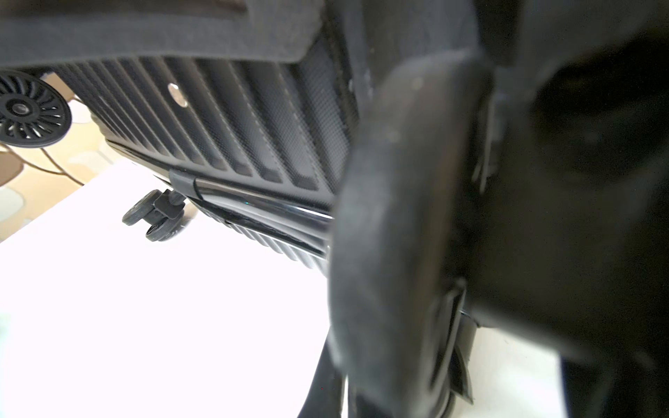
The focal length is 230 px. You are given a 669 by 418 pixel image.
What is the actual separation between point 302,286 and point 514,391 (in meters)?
0.166

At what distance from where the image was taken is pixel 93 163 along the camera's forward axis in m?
0.559

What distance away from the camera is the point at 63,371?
8.97 inches

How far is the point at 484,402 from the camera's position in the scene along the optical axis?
14.5 centimetres

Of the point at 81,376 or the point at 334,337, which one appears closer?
the point at 334,337

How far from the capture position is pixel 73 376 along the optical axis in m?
0.222

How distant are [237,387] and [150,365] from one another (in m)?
0.094

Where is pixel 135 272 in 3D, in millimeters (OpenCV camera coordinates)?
(-245, 76, 287)

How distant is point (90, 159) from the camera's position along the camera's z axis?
1.816ft

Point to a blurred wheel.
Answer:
[398,217]

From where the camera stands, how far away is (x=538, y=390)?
142 mm

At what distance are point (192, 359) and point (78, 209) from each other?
1.374 feet

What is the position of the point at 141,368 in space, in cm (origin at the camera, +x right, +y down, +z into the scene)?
(-17.5, 13.6, 21.0)

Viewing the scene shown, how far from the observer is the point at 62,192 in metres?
0.520

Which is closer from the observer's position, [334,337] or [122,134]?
[334,337]

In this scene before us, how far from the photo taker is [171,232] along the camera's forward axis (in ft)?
1.024

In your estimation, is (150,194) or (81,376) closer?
(81,376)

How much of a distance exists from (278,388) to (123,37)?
0.669 ft
